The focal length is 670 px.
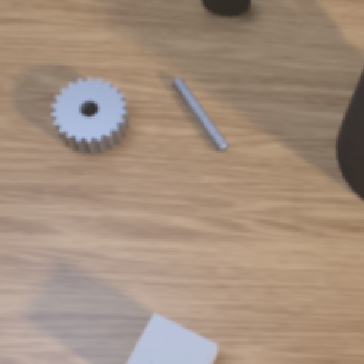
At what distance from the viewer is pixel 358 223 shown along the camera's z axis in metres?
0.34

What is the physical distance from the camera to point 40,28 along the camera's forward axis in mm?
393

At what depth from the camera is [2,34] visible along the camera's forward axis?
0.39 m

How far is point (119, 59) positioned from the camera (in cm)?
38.3

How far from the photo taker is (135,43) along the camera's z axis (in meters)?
0.39

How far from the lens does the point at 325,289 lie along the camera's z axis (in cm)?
32.7

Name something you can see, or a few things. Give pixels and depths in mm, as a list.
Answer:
- gear (85, 106): 358 mm

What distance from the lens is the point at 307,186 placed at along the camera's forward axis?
34.9 cm
